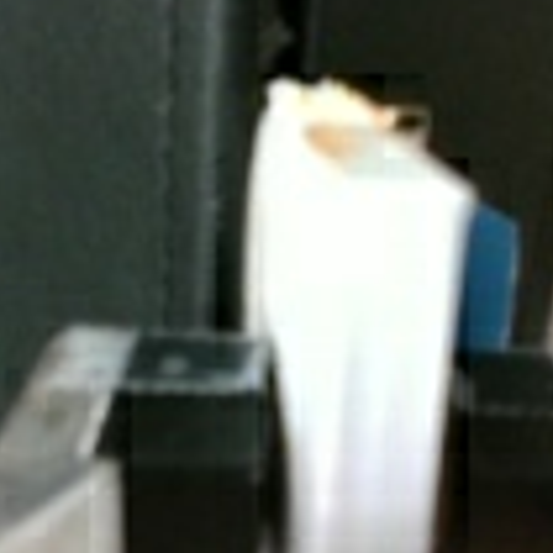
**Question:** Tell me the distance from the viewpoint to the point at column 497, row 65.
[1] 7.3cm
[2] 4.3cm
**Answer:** 1

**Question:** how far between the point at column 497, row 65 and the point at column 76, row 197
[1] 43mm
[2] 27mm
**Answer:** 1

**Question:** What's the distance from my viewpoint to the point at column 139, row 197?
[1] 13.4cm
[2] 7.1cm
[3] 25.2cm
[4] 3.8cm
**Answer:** 2

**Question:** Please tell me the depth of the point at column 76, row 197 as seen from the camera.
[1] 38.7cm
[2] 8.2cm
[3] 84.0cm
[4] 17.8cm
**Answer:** 2

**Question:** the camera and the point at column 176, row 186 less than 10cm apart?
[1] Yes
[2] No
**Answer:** 1

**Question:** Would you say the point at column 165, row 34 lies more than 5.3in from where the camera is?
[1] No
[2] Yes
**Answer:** 1

